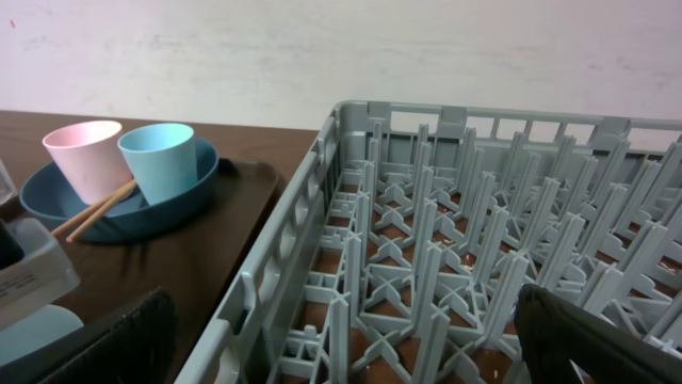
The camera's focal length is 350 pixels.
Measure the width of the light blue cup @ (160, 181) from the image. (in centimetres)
6.9
